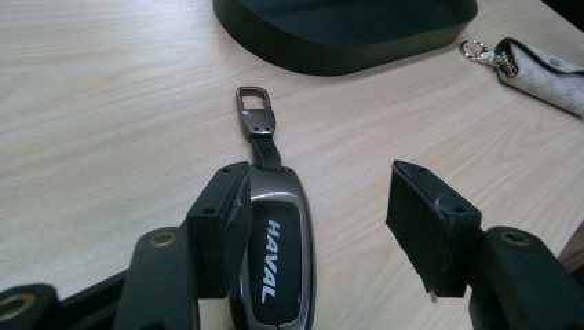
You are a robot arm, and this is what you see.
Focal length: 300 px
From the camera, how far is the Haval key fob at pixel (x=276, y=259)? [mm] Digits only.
129
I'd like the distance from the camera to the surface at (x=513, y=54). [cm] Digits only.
30.7
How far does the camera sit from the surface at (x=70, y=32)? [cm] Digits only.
18.4
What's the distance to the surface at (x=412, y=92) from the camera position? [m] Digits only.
0.255
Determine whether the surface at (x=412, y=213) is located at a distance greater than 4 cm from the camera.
Yes
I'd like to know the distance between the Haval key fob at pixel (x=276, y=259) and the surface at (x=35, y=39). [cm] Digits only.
18.9
